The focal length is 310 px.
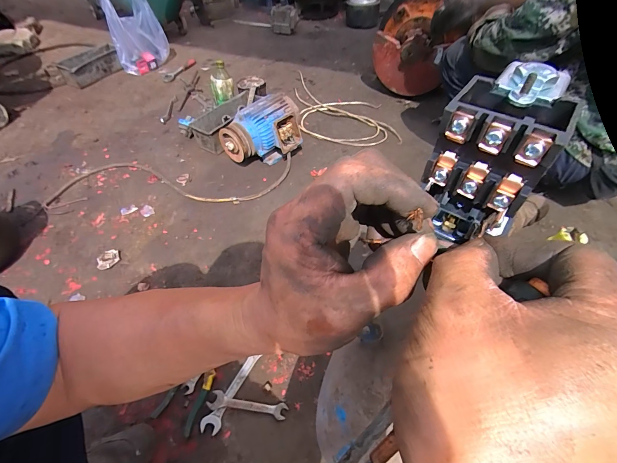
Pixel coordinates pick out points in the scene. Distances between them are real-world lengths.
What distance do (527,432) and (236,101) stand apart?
1313 millimetres

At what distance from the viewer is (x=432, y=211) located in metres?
0.14

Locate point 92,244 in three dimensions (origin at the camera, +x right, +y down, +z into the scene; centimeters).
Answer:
(-60.7, 3.8, 85.7)

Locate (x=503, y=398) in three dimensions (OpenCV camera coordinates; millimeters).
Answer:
(55, 47, 86)

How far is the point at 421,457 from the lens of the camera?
0.299ft

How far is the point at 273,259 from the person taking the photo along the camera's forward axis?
148 mm

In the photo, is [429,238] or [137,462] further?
[137,462]

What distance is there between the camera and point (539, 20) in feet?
2.22

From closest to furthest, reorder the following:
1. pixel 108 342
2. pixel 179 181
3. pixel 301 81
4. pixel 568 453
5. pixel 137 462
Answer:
pixel 568 453
pixel 108 342
pixel 137 462
pixel 179 181
pixel 301 81

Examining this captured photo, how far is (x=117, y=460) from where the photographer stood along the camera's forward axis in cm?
50.6

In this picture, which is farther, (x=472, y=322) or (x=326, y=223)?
(x=326, y=223)

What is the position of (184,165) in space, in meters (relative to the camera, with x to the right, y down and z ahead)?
(-0.446, -0.237, 1.099)

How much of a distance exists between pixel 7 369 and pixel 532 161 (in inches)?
13.59

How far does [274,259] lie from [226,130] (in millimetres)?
952

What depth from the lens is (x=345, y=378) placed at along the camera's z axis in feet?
0.96

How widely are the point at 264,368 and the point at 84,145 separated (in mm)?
1156

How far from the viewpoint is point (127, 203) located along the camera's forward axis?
0.98 metres

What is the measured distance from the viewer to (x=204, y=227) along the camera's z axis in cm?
90.7

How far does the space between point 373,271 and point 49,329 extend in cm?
28.5

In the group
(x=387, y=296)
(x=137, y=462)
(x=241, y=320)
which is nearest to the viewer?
(x=387, y=296)

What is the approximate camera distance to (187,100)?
1439 millimetres

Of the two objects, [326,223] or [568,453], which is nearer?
[568,453]

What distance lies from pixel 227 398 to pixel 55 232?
2.413 ft
